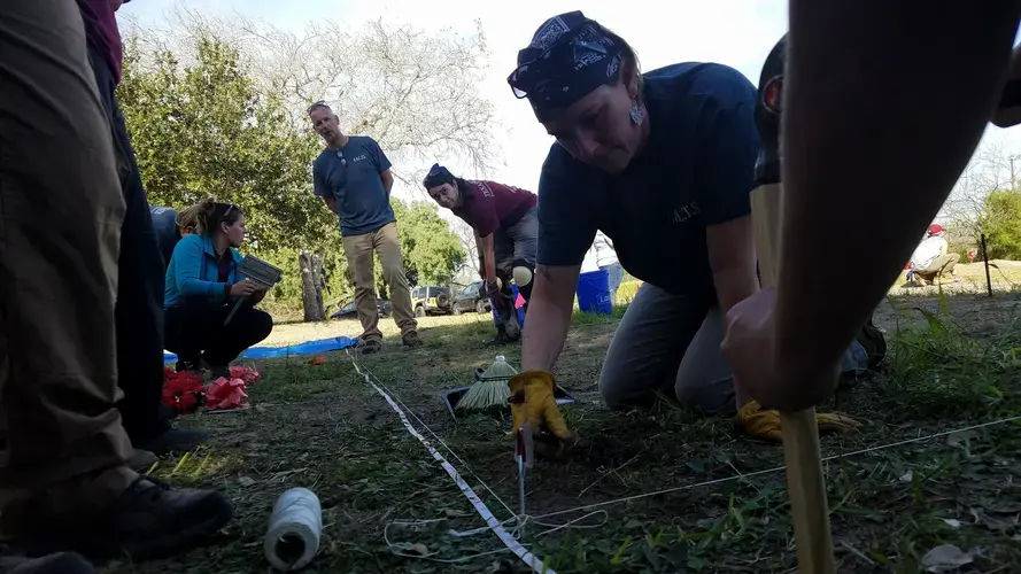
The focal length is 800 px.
- Tell me how far it is between the yellow work glove at x=771, y=423 and the metal stake in ground at x=523, y=467. Give it in feet. Leave out the unit.
= 1.9
- From where this photo was taken, how far away is the yellow work glove at x=771, y=423, in feet? Leave out the unit.
= 5.1
- How far into the scene is the person's dark trouser leg at x=137, y=286, counting from the camera, in feet? Leave out the unit.
= 5.1
- Give me the range from the camera to the man's hiking boot at x=126, y=525. Give it in feet. Leave out the unit.
= 3.9
